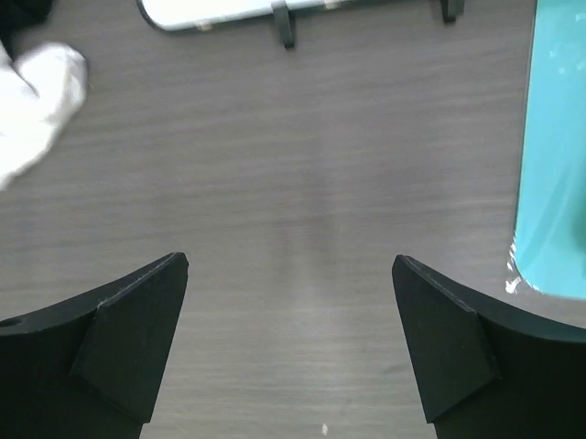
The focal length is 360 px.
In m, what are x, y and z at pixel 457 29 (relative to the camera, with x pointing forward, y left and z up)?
(0.311, -0.143, 0.166)

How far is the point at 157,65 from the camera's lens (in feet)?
1.166

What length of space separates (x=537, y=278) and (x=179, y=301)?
0.939ft

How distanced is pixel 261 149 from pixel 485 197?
200 millimetres

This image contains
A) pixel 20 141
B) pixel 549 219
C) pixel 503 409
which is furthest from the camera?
pixel 20 141

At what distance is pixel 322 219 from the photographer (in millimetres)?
321

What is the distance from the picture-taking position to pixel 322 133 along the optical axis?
1.067ft

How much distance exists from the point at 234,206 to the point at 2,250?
256 mm

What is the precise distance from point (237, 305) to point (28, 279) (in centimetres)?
22.4

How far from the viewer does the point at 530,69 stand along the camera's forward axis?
0.981 ft

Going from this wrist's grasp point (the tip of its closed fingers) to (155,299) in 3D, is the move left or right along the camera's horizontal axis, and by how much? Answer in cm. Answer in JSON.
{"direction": "left", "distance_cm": 4.3}

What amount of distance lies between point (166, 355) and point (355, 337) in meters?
0.215

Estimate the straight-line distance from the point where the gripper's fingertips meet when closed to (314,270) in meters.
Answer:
0.173

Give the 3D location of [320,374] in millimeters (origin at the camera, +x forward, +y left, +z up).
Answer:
(313, -22, -136)

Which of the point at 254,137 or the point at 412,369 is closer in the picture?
the point at 412,369

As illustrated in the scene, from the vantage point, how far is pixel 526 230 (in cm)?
29.2

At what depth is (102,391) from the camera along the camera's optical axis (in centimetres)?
8.5

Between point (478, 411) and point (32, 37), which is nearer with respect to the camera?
point (478, 411)

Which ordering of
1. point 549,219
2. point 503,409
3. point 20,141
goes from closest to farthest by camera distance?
point 503,409 → point 549,219 → point 20,141

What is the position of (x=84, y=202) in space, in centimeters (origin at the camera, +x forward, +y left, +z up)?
(35.9, 21.2, 1.7)

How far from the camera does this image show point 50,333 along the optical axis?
67 mm

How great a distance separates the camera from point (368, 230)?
1.030ft

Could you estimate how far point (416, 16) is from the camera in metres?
0.317

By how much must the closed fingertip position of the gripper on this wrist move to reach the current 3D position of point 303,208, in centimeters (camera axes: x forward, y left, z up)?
(17.5, -1.1, 2.7)

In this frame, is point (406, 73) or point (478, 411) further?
point (406, 73)

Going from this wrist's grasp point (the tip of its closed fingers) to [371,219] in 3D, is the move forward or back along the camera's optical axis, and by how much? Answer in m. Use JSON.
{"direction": "forward", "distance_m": 0.165}

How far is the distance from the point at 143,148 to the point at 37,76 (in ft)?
0.437
